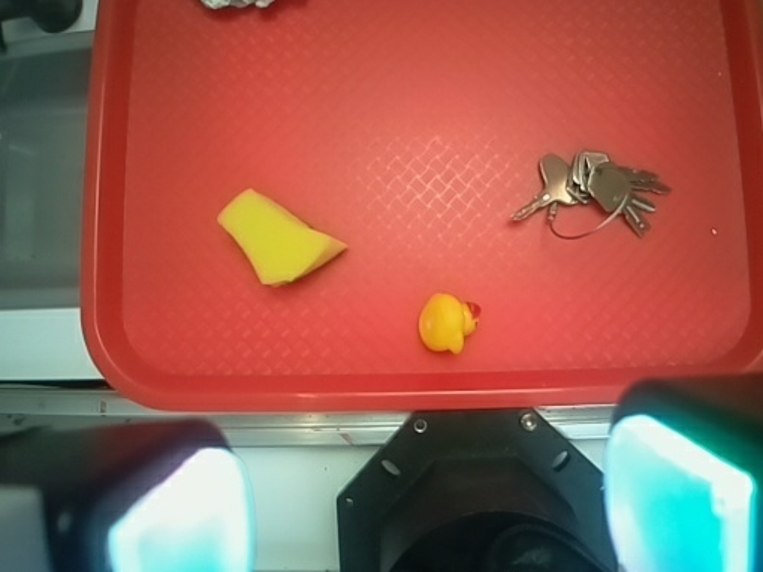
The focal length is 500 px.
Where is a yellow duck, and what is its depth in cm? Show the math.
Position in the image: (446, 319)
Opposite edges: (437, 350), (456, 298)
Size in the image = sqrt((456 - 437)**2 + (350 - 298)**2) = 55 px
Actual size ~ 3.0 cm
Distance = focal length * actual size / size in the image = 500 * 3.0 / 55 = 27.3 cm
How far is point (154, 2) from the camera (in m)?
0.292
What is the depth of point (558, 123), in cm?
29.3
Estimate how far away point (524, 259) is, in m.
0.286
